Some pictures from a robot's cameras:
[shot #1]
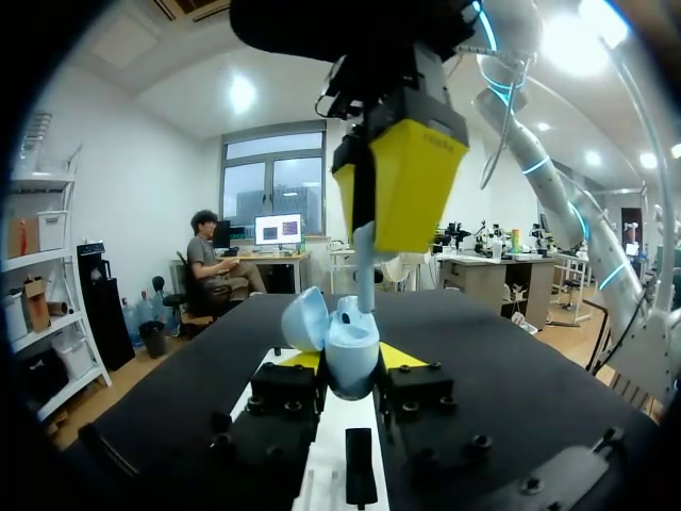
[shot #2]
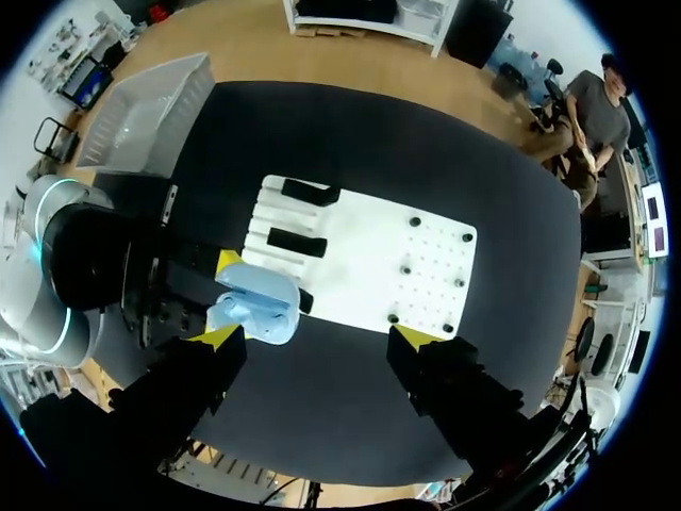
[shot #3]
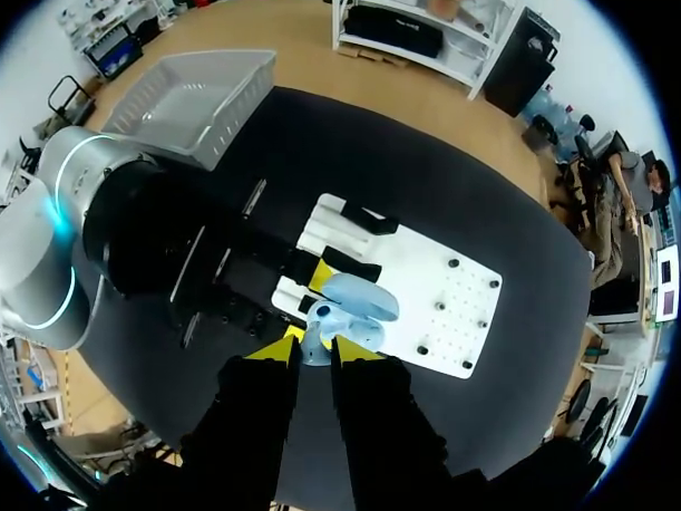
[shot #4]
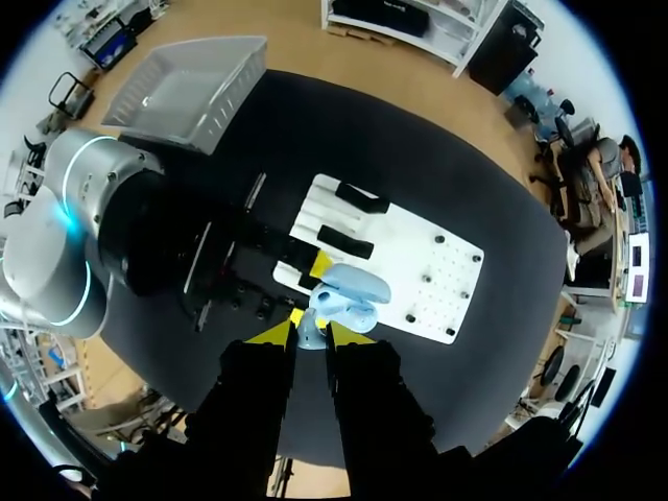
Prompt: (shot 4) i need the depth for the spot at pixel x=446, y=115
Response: 1.1 m

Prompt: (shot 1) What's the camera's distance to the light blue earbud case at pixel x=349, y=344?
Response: 0.1 m

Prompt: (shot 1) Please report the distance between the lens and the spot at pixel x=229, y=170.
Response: 2.9 m

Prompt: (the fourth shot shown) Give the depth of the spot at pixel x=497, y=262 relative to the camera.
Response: 0.3 m

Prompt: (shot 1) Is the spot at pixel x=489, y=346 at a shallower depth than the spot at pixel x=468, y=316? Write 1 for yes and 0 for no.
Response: 1

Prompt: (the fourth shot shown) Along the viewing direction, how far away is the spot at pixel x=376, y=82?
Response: 1.1 m

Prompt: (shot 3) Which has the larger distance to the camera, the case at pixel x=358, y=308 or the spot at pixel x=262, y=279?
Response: The spot at pixel x=262, y=279

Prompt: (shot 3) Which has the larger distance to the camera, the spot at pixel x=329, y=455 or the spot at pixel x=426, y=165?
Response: The spot at pixel x=426, y=165

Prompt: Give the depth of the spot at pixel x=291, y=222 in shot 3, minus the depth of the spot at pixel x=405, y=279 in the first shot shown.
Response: -1.0 m

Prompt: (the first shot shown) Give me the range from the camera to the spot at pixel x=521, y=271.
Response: 1.5 m

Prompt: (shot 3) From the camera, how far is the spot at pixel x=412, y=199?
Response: 0.3 m

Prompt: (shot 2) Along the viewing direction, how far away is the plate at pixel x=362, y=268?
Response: 0.3 m

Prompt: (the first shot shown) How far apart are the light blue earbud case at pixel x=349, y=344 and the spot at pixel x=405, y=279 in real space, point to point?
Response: 1.3 m

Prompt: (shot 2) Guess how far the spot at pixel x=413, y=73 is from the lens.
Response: 1.1 m

